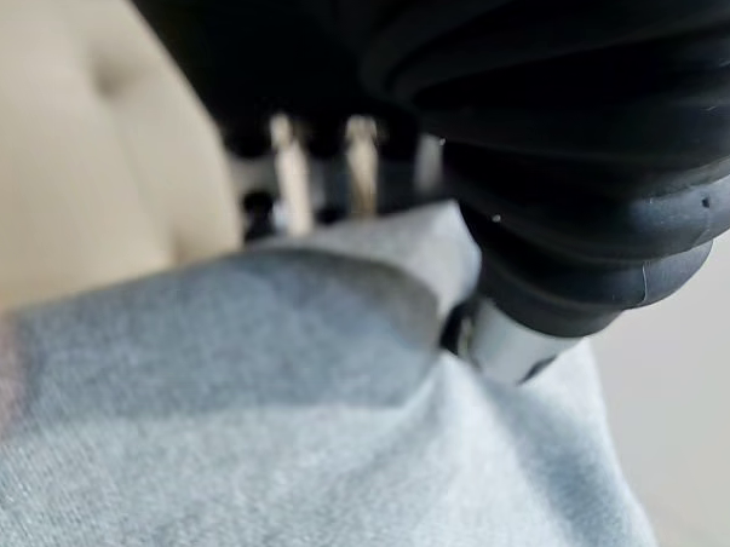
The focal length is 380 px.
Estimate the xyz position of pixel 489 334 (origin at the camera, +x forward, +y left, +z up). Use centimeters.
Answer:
(8.9, -3.0, -1.5)

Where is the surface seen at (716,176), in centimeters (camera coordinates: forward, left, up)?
(5.6, -5.3, 1.5)

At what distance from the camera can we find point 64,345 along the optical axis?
85 millimetres

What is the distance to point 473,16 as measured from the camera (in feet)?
0.17

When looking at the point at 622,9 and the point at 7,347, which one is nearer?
the point at 622,9

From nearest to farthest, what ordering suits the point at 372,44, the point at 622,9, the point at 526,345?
the point at 622,9, the point at 372,44, the point at 526,345

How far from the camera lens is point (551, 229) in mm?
62

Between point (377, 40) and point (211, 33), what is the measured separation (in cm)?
3.8

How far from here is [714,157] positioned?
47mm

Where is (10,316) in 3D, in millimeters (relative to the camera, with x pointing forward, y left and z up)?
(84, 77, -9)

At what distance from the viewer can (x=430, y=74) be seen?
2.43 inches

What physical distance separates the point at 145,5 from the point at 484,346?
10.0 cm

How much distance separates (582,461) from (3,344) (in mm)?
145

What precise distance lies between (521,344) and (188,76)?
10.0cm

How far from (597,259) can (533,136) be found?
0.077 ft

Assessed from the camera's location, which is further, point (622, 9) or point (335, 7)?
point (335, 7)

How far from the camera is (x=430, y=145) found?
116 millimetres

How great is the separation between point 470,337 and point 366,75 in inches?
2.42

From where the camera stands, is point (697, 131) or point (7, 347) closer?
point (697, 131)

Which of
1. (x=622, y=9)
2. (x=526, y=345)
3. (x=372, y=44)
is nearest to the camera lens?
(x=622, y=9)

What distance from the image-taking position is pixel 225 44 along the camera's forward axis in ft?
0.27

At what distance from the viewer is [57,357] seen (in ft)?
0.27

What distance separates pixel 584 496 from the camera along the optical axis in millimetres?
101
